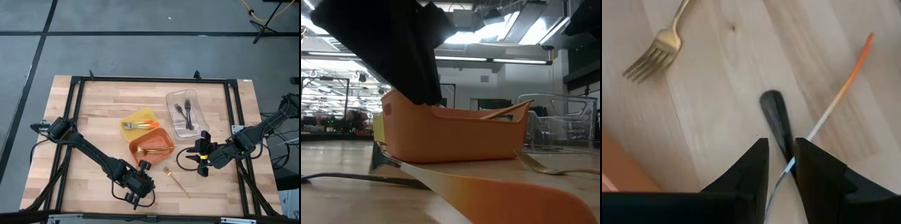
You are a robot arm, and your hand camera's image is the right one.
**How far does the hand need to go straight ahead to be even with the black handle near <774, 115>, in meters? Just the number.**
0.056

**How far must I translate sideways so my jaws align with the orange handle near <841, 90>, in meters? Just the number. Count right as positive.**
+0.048

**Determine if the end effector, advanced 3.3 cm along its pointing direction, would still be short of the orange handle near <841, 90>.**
yes

